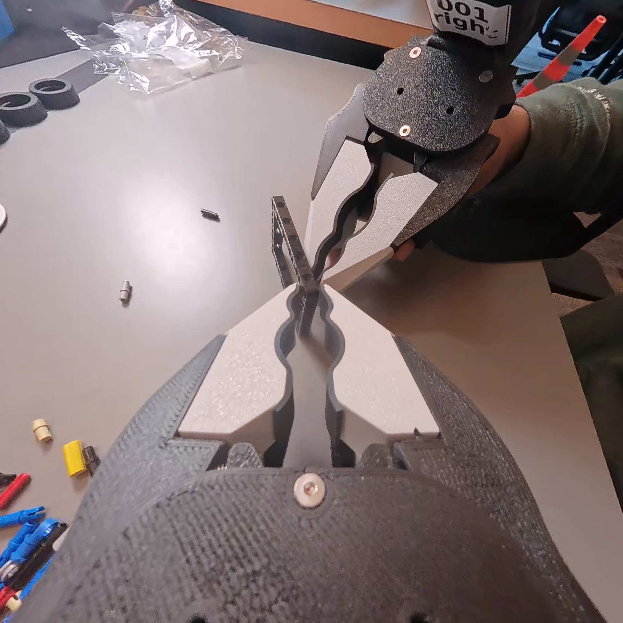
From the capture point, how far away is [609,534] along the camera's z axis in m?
0.151

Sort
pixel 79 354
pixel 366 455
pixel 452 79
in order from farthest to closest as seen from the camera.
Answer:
1. pixel 79 354
2. pixel 452 79
3. pixel 366 455

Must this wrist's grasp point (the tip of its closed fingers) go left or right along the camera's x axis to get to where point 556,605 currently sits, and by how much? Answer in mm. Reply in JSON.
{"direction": "right", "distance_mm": 36}

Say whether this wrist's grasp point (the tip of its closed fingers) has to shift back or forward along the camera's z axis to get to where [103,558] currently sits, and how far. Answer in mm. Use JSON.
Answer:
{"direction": "back", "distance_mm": 111}

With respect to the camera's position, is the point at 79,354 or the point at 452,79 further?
the point at 79,354

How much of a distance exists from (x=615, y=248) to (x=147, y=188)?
91.40 inches

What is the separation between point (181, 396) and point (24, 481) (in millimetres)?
137

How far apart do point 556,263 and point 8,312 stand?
0.584 meters

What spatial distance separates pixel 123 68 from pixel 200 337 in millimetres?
431

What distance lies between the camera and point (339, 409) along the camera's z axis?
0.070m

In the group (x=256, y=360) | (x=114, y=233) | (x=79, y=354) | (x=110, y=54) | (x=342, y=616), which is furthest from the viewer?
(x=110, y=54)

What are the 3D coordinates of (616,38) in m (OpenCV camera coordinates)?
(2.501, -2.238, 2.140)

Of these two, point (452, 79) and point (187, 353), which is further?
point (187, 353)

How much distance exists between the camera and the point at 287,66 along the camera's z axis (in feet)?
1.464

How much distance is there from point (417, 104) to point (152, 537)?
19.7 centimetres

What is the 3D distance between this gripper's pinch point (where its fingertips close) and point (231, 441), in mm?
102

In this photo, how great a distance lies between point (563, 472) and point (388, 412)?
0.185m

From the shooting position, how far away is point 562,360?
20.8 centimetres

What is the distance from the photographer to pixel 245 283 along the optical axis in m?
0.211

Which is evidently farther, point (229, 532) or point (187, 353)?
point (187, 353)

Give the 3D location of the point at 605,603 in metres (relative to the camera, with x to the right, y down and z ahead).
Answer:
(0.152, 0.151, 0.135)

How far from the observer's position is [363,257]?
0.153 m

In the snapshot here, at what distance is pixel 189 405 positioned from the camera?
0.070 metres

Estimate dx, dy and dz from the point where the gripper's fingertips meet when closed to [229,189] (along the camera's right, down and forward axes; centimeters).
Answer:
(-8.4, -11.1, 11.5)

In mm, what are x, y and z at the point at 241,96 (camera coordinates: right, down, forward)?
(-99, -305, 372)

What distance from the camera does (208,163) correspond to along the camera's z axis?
11.22 inches

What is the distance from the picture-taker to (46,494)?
13.2 cm
